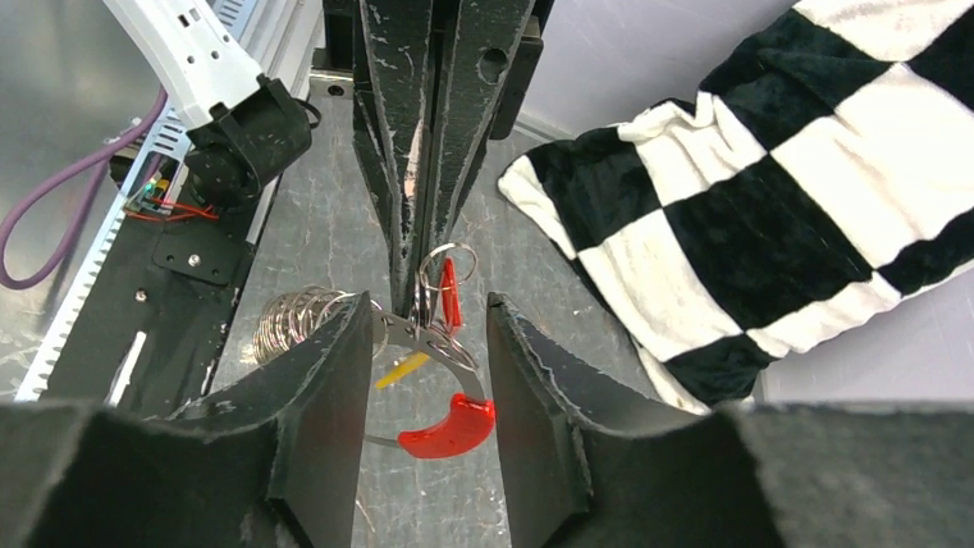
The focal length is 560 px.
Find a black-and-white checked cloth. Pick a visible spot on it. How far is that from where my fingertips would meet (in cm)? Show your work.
Where the fingertips would meet: at (429, 305), depth: about 15.0 cm
Black-and-white checked cloth: at (767, 209), depth: about 54.6 cm
Forward = object depth - fingertip depth = 54.6 - 15.0 = 39.6 cm
Right of the fingertips: about 33.2 cm
Down from the fingertips: about -5.0 cm
Distance = sqrt(forward^2 + right^2 + down^2) = sqrt(39.6^2 + 33.2^2 + (-5.0)^2) = 51.9 cm
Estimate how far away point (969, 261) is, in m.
0.550
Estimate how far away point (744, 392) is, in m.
0.673
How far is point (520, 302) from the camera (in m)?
0.643
